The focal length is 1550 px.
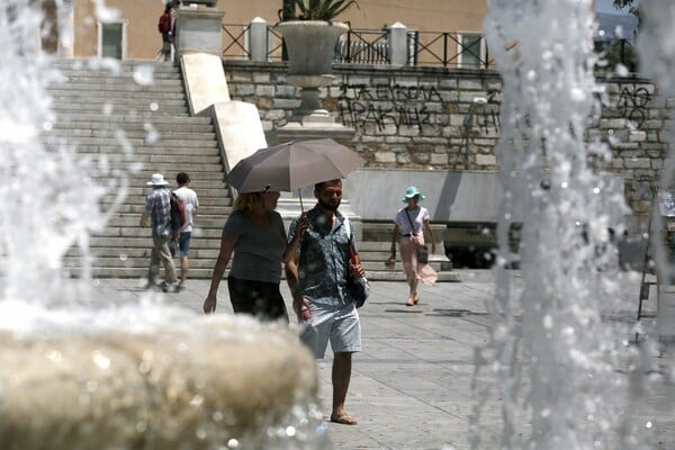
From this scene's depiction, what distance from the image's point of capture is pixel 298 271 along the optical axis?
8.48 metres

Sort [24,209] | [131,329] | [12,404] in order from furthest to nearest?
[24,209], [131,329], [12,404]

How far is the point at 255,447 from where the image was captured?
3.43m

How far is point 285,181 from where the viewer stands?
854cm

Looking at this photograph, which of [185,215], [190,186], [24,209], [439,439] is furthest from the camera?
[190,186]

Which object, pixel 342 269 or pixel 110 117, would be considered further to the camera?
pixel 110 117

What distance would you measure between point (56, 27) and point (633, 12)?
18730mm

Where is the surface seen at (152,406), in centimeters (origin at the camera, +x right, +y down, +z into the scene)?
(-37, 37, 313)

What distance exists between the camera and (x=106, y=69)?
25812 mm

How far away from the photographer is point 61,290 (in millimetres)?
5043

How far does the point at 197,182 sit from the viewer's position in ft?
68.9

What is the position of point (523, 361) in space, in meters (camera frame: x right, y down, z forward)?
(0.74, 0.54, 6.13)

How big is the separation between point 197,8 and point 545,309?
20736 mm

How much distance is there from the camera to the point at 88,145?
2152 centimetres

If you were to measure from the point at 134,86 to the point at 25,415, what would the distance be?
73.6 ft

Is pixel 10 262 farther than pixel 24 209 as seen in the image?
No

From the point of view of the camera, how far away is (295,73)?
20.9 m

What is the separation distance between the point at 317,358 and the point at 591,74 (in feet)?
9.81

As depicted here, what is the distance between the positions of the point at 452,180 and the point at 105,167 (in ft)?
27.5

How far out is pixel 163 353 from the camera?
10.5 feet

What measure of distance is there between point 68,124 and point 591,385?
17193 mm

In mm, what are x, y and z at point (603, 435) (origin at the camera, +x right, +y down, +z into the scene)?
(1064, 844, 6191)
